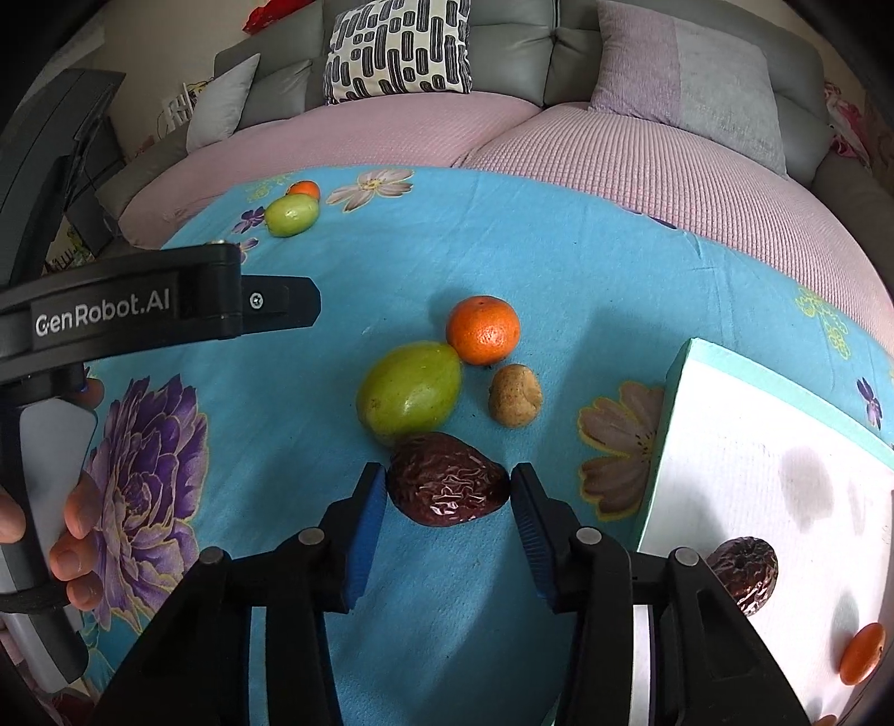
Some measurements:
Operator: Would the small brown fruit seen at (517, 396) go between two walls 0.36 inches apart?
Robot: Nope.
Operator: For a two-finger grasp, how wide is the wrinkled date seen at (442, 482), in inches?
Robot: Approximately 1.6 inches.
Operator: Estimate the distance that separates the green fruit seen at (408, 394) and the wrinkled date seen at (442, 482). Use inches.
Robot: Approximately 1.5 inches.
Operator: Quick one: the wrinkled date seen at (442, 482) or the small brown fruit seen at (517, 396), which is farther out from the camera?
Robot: The small brown fruit.
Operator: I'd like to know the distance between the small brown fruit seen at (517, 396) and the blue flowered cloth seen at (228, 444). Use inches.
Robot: Approximately 5.9 inches.
